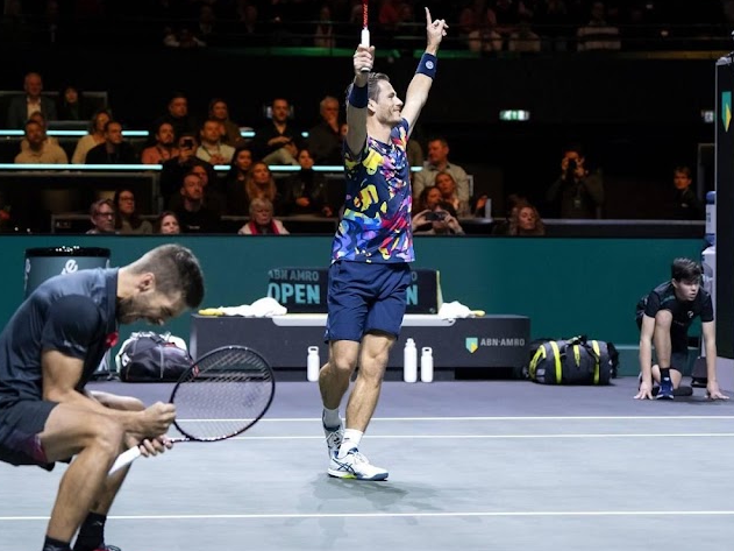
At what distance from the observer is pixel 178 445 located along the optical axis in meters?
11.2

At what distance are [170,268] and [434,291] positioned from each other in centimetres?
963

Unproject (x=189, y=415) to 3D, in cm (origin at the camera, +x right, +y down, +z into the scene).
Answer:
(-77, 60, 758)

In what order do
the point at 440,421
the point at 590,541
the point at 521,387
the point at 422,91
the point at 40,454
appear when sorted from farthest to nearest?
the point at 521,387, the point at 440,421, the point at 422,91, the point at 590,541, the point at 40,454

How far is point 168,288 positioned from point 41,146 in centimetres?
1189

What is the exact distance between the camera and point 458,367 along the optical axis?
15618 millimetres

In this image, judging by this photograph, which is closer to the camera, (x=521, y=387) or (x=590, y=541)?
(x=590, y=541)

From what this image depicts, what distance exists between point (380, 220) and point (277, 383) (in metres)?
5.91

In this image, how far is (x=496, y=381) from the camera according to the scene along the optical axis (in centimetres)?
1556

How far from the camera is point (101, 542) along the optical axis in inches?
267

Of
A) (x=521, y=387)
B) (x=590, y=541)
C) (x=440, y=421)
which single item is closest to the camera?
(x=590, y=541)

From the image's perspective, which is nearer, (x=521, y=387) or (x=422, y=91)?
(x=422, y=91)

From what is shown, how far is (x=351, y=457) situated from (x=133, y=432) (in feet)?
10.4

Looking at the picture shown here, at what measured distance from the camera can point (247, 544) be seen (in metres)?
7.59

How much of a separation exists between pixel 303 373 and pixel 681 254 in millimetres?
3746

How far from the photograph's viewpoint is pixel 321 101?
814 inches

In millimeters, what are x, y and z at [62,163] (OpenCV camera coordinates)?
(-3043, -1115, 17584)

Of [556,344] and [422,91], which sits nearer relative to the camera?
[422,91]

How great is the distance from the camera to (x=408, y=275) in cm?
965

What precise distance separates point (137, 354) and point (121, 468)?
8.59m

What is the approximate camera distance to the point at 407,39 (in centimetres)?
2093

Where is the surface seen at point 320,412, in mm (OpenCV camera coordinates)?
(-339, 1001, 12789)

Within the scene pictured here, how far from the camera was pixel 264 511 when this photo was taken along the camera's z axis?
27.6 feet
